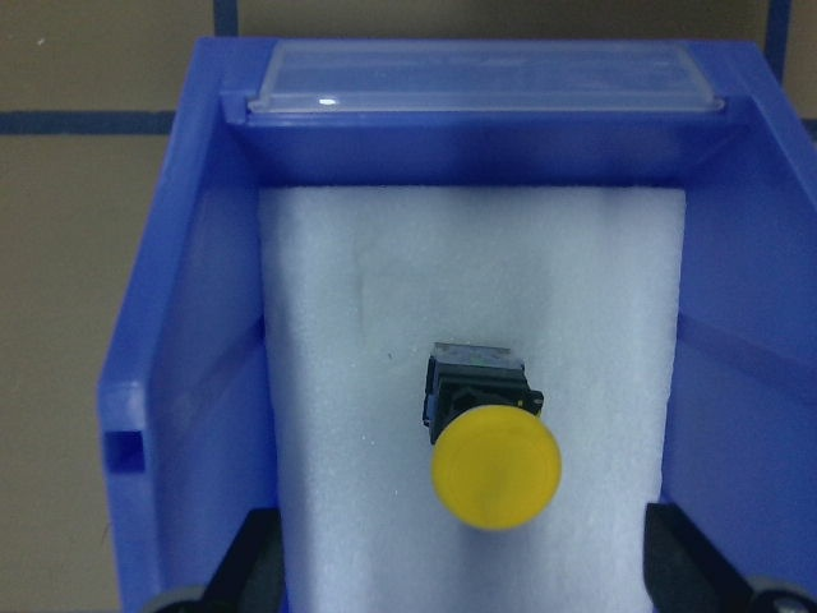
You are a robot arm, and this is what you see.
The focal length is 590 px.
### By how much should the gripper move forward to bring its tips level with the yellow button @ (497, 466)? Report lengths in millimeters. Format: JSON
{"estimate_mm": 12}

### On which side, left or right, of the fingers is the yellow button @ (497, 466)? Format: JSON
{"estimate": "right"}

